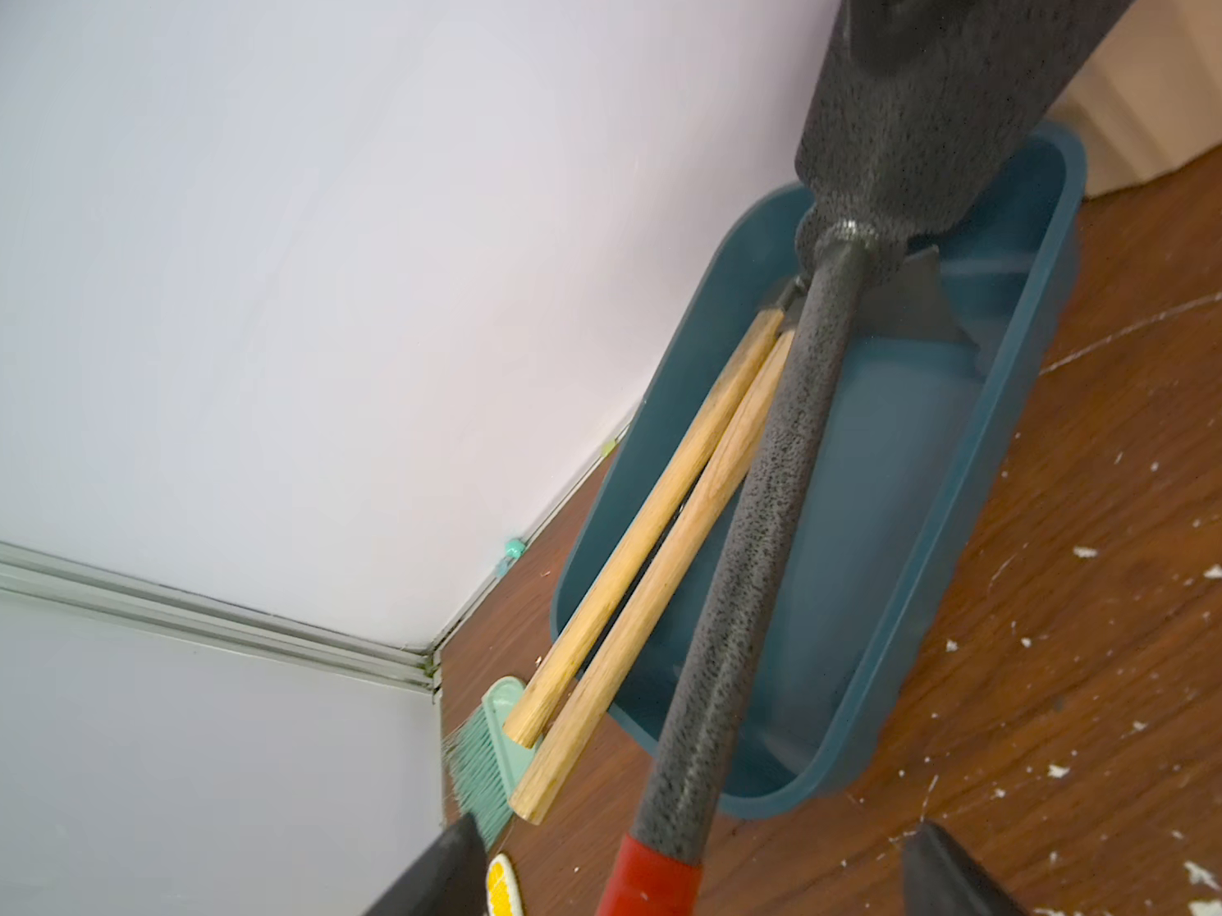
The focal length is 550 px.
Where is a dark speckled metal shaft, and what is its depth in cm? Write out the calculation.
Location: (738, 608)
Edge pixels: (663, 853), (853, 236)
Size in pixels = sqrt((853 - 663)^2 + (853 - 236)^2) = 646 px
True size: about 21.3 cm
Depth = focal length * true size / size in pixels = 550 * 21.3 / 646 = 18.1 cm
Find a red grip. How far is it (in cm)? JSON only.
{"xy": [650, 881], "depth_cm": 14.1}
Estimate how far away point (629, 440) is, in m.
0.411
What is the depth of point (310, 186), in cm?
38.6
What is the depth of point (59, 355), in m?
0.396
